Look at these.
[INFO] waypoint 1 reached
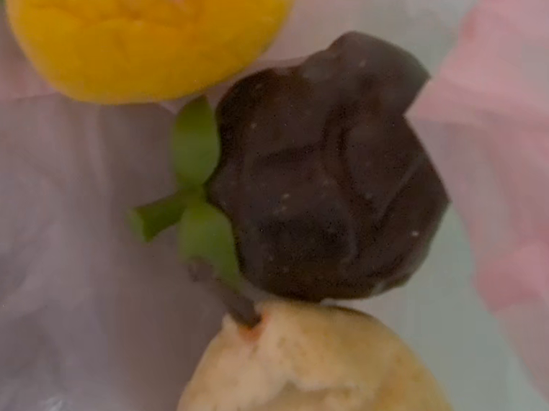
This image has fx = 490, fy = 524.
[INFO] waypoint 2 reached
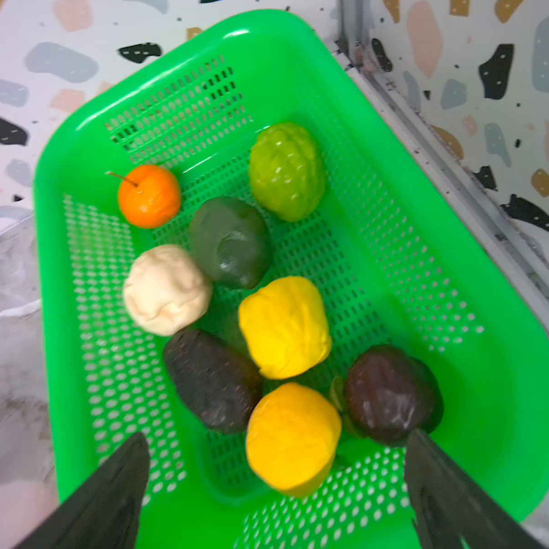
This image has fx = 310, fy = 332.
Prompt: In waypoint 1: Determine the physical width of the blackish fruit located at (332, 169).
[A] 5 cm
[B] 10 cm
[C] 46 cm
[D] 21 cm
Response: [A] 5 cm

